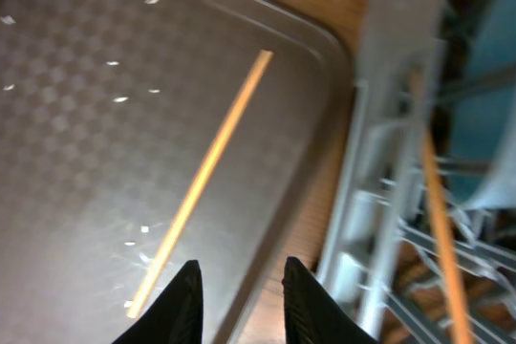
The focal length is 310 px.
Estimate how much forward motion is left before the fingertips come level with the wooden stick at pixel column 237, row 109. about 0.173 m
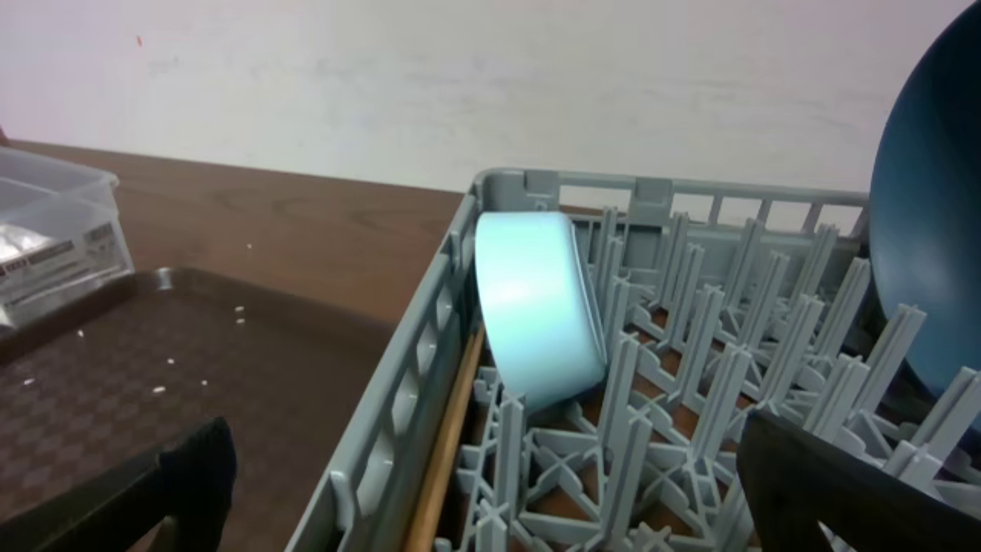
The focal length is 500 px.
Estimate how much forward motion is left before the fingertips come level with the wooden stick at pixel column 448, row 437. about 0.140 m
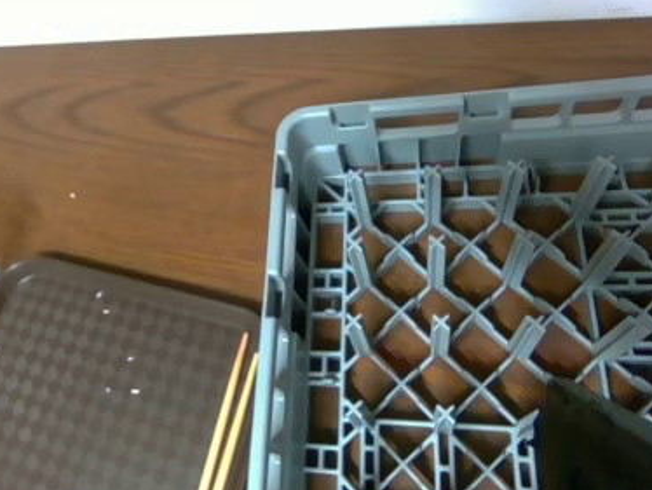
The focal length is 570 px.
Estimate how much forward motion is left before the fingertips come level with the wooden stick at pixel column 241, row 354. about 0.302 m
